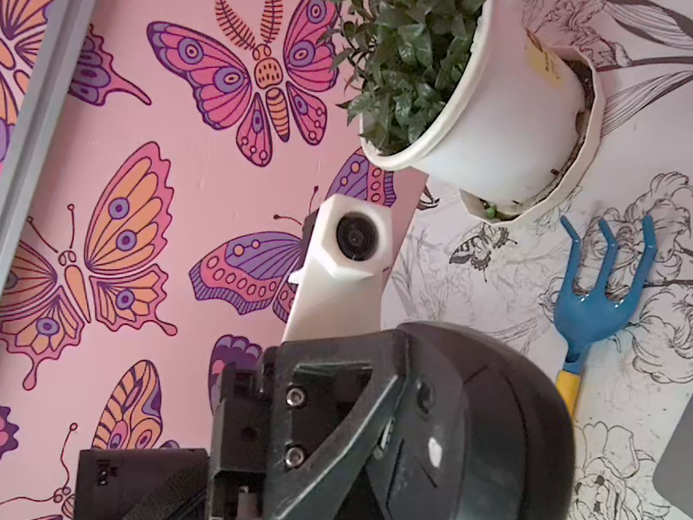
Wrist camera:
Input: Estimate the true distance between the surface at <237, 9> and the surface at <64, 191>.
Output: About 24.7 centimetres.
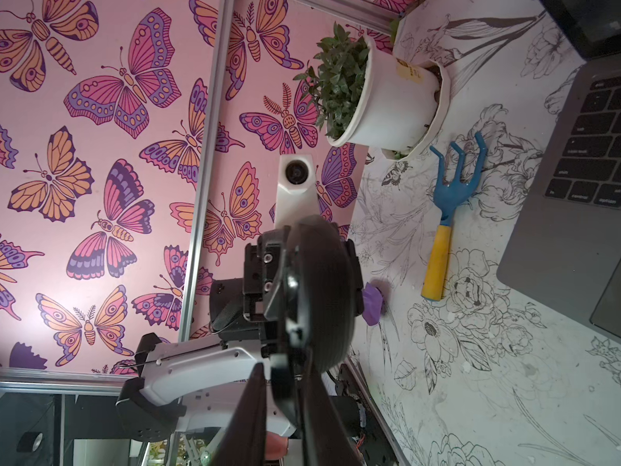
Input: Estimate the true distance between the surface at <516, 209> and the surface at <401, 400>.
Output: About 31.8 centimetres.
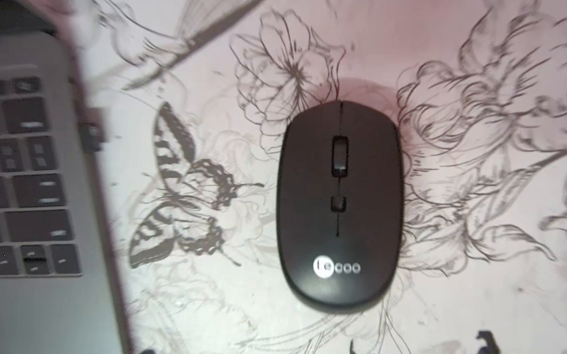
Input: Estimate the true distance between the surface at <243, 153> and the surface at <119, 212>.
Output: About 7.9 centimetres.
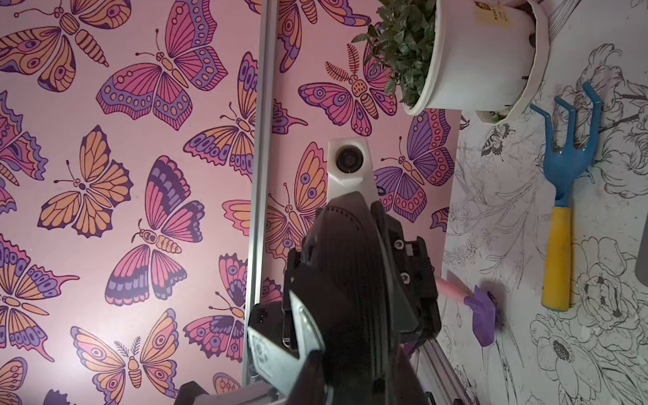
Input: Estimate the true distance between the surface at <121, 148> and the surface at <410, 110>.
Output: About 58.2 centimetres.
